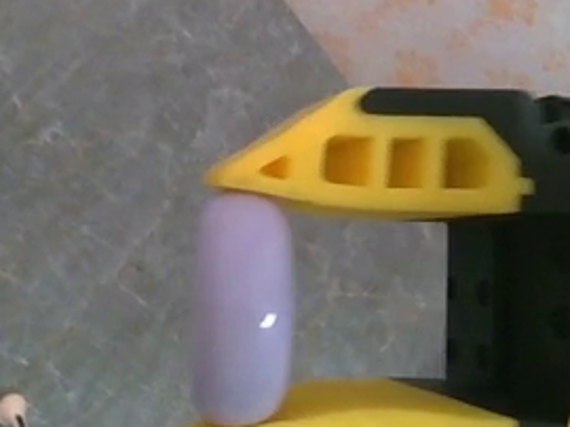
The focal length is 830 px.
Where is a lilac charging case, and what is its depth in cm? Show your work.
Position in the image: (241, 309)
Edge pixels: (239, 426), (248, 196)
Apparent span = √((248 - 239)² + (426 - 196)²) = 230 px
Real span ≈ 4.4 cm
Depth = focal length × real span / apparent span = 830 × 4.4 / 230 = 15.9 cm
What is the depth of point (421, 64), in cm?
82.4
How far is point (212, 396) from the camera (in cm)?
16.0
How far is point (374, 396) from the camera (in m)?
0.171
